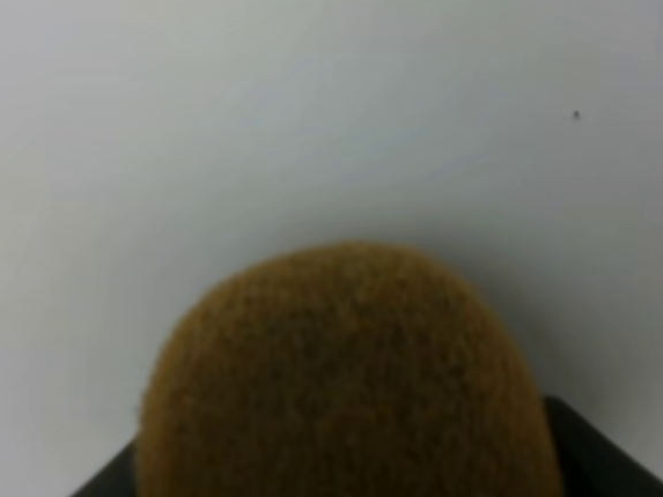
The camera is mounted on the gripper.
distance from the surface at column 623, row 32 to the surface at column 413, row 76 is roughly 3.2 cm
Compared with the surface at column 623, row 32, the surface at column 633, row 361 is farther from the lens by 2.4 cm.
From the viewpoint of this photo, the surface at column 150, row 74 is 11.1 cm away.
